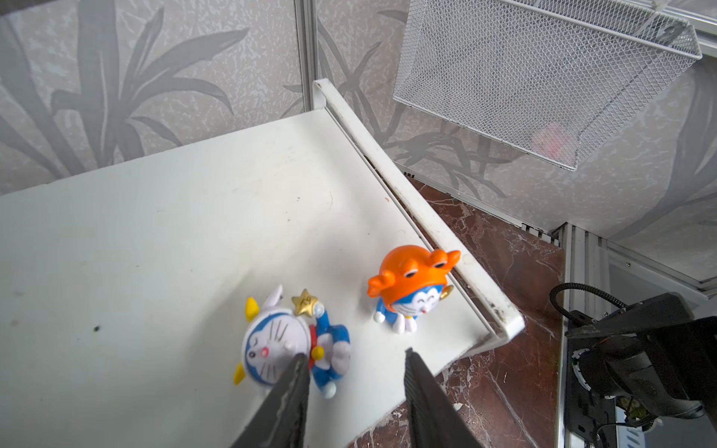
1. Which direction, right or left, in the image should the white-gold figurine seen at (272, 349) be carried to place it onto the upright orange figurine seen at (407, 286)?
right
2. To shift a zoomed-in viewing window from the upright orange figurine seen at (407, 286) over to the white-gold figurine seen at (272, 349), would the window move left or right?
left
